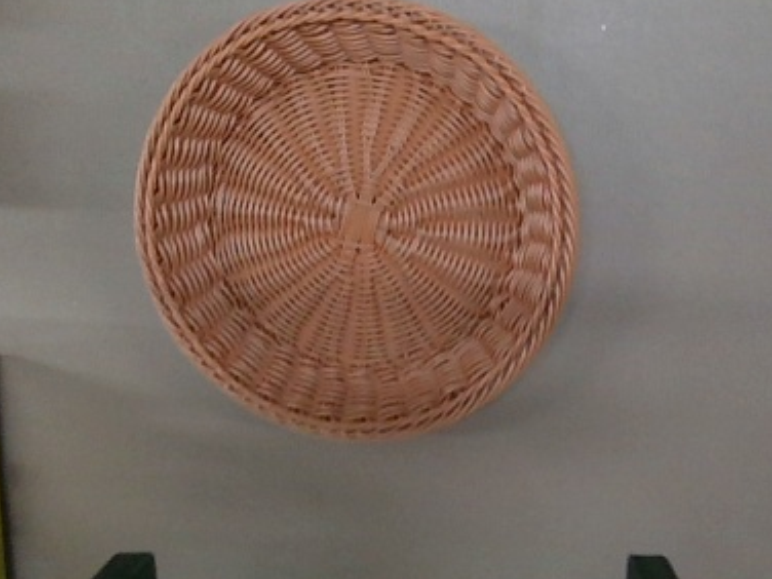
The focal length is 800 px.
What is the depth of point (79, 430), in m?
0.622
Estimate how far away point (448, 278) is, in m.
0.567
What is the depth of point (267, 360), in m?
0.574
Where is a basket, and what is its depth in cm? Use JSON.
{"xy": [358, 218], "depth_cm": 55.9}
